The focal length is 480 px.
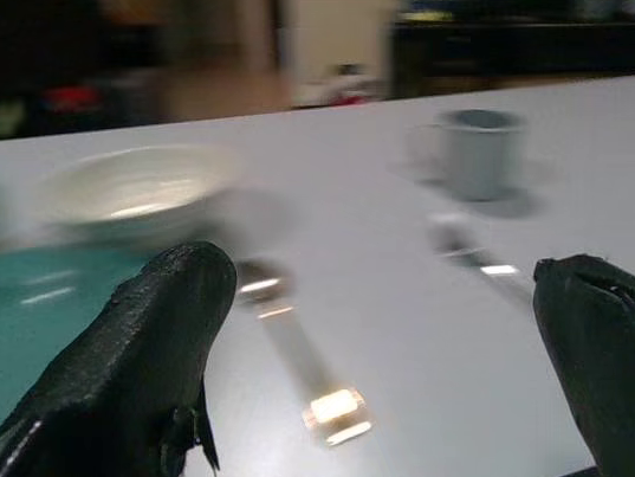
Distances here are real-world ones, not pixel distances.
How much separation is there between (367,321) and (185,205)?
172mm

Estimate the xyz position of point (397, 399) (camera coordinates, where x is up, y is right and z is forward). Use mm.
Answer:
(-93, 46, 277)

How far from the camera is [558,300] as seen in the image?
0.09 m

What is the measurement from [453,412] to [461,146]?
0.29 meters

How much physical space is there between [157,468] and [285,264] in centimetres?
33.0

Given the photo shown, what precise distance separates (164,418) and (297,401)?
0.22 m

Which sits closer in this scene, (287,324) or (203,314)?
(203,314)

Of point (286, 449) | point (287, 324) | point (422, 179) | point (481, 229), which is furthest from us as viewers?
point (422, 179)

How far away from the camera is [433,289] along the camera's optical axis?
363mm

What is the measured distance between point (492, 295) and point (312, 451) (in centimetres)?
18.0

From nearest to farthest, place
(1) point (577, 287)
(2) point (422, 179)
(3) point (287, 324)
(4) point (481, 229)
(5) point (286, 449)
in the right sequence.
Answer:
1. (1) point (577, 287)
2. (5) point (286, 449)
3. (3) point (287, 324)
4. (4) point (481, 229)
5. (2) point (422, 179)

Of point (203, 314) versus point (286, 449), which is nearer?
point (203, 314)

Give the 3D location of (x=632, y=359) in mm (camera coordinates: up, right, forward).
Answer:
(-18, 47, 69)

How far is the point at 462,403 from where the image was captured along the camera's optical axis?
0.27 meters

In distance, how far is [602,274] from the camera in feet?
0.26

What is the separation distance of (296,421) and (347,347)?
64 mm

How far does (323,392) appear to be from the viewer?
28.5cm

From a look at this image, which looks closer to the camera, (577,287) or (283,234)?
(577,287)

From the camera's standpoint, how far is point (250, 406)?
278mm

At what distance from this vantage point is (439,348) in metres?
0.31

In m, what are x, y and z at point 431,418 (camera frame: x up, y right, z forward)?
(-0.100, 0.063, 0.266)

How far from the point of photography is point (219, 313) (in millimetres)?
96

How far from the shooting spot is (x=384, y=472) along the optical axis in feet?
0.79
